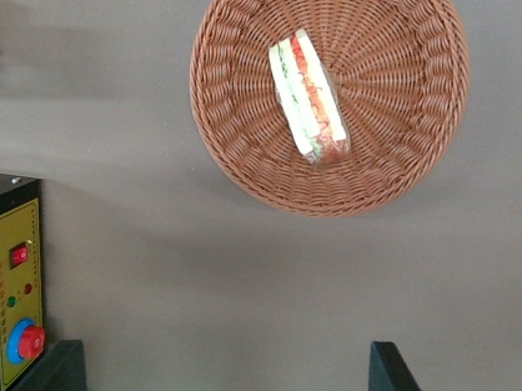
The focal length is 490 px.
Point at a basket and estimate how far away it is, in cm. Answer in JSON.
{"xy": [381, 21], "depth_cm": 52.8}
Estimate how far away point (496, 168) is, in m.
0.566
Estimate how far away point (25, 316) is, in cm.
62.7
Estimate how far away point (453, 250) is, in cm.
59.8
